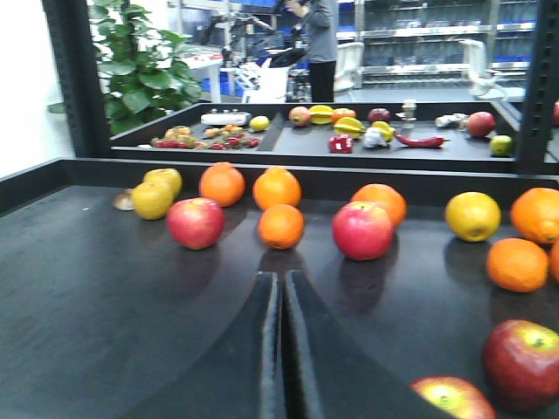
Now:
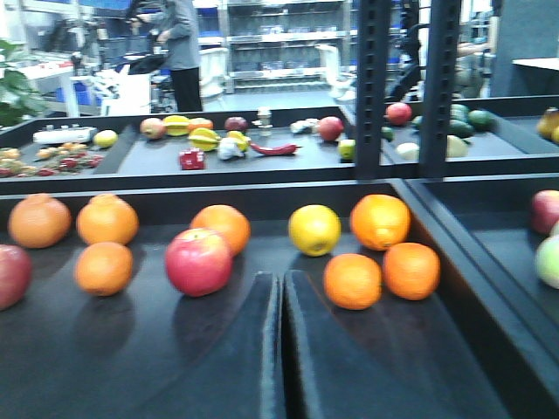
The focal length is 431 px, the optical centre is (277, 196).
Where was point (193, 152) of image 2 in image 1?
[342, 138]
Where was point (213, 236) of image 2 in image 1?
[378, 209]
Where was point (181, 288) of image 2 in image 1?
[346, 250]
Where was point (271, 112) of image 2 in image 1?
[416, 105]
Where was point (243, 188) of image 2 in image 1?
[397, 172]
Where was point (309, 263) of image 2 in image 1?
[465, 247]
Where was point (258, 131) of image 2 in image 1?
[401, 123]
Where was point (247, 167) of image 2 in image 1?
[394, 155]
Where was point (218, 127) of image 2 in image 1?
[361, 117]
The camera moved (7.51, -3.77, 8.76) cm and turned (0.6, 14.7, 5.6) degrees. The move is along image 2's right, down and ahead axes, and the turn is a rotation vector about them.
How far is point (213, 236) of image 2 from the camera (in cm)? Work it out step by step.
In image 1: (378, 209)
Lens distortion: small
Corrected for the turn = (378, 209) rotated by (-0.6, -14.7, -5.6) degrees = (267, 209)
Shift in x = 267 - 213 = 54 px
Pixels from centre = 267 - 277 = -10 px
Depth = (focal length * move right - pixels from centre * move ahead) / shift = (431 * 7.51 - (-10) * 8.76) / 54 = (3236.81 - (-87.6)) / 54 = 3324.41 / 54 = 61.6 cm
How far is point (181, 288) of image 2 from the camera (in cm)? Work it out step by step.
In image 1: (346, 250)
Lens distortion: small
Corrected for the turn = (346, 250) rotated by (-0.6, -14.7, -5.6) degrees = (240, 253)
Shift in x = 240 - 181 = 59 px
Pixels from centre = 240 - 277 = -37 px
Depth = (focal length * move right - pixels from centre * move ahead) / shift = (431 * 7.51 - (-37) * 8.76) / 59 = (3236.81 - (-324.12)) / 59 = 3560.93 / 59 = 60.4 cm
